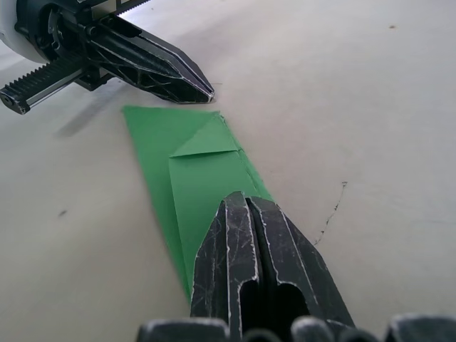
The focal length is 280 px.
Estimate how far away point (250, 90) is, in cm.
15.6
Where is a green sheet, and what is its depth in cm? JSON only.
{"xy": [194, 163], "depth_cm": 12.5}
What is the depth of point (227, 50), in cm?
18.8
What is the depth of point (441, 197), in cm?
10.0
